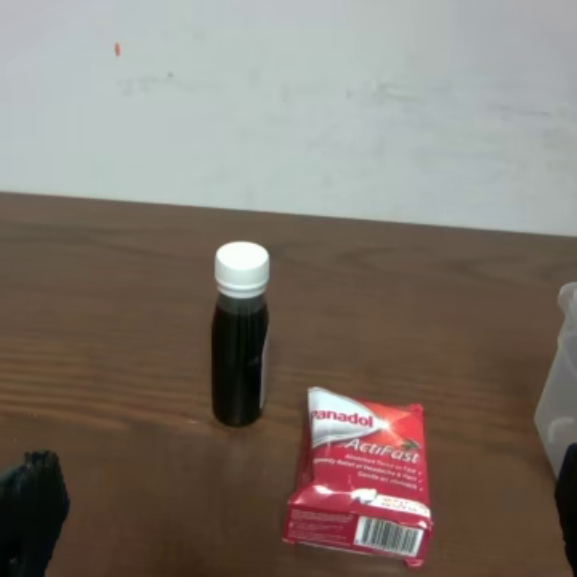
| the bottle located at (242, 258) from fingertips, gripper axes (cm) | 3.0 left; 3.6 down; 18.8 forward |
